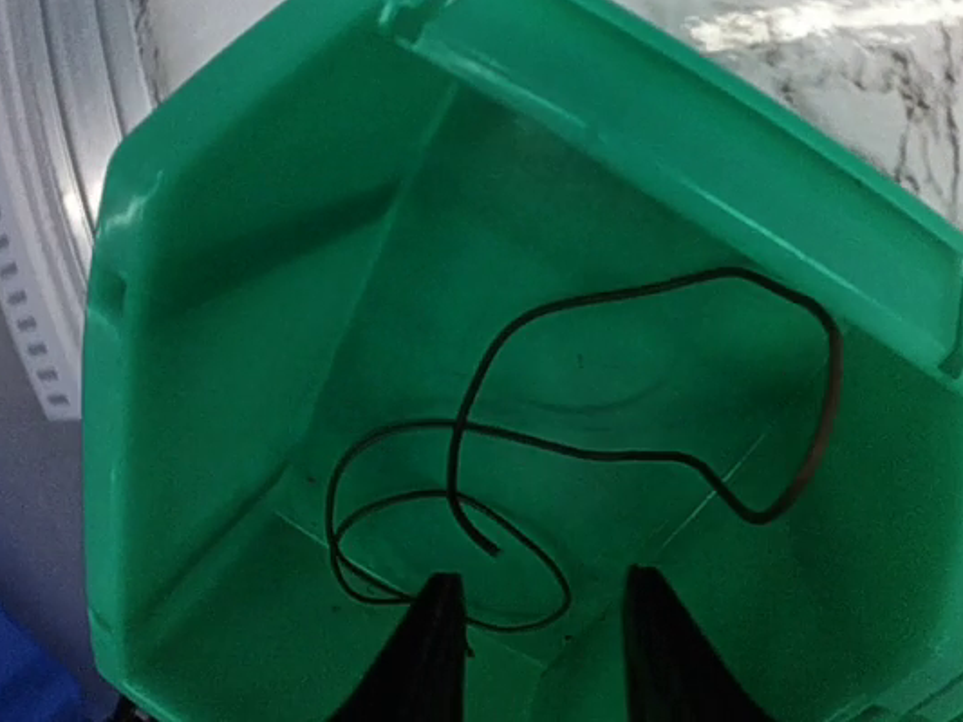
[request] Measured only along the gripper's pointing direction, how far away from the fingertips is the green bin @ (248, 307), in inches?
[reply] approximately 1.0 in
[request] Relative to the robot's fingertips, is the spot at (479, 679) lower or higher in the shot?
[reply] lower
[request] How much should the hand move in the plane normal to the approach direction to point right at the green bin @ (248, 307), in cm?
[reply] 5.1 cm left, 4.1 cm up
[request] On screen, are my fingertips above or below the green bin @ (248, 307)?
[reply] below
